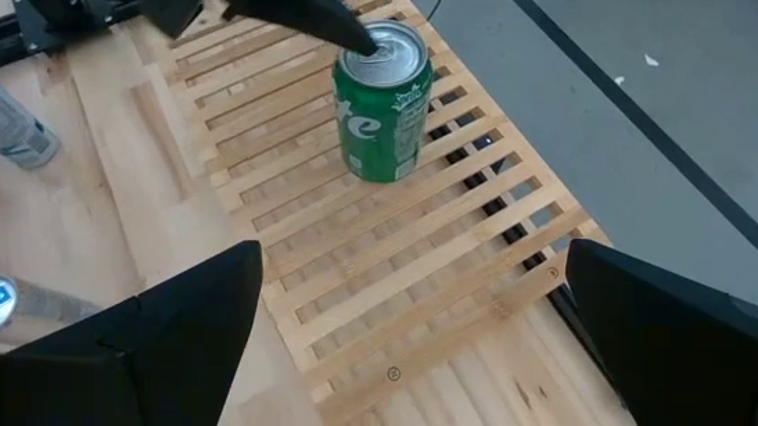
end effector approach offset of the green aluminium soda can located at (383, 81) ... 6.9 inches
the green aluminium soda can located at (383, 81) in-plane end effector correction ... 0.3 inches left; 0.6 inches up
